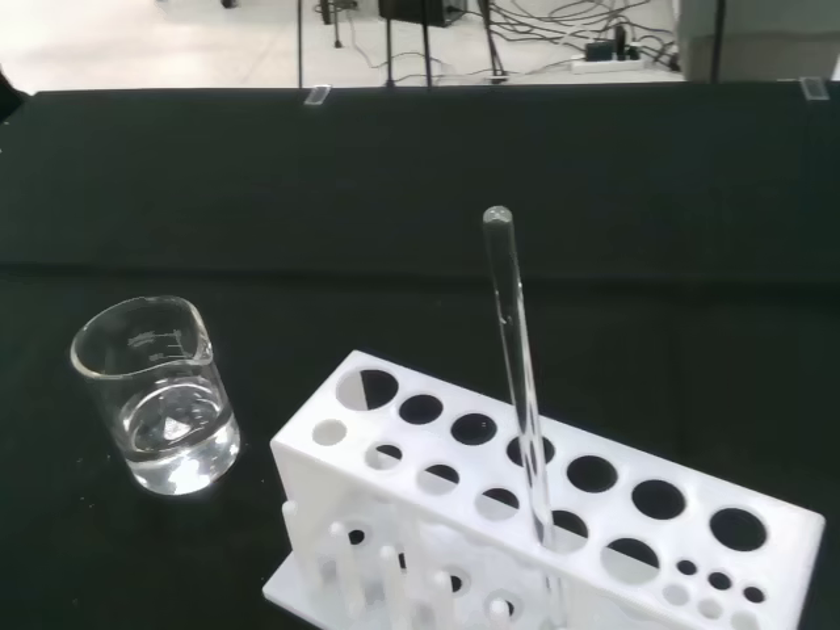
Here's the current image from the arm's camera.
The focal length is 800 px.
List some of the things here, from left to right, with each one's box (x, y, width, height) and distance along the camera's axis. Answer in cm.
clear glass beaker: [71, 297, 169, 198], 47.3 cm
white test tube rack: [264, 352, 560, 278], 34.3 cm
glass stirring rod: [483, 206, 80, 421], 21.5 cm
white power strip: [571, 59, 76, 15], 255.6 cm
black box: [585, 41, 31, 21], 259.3 cm

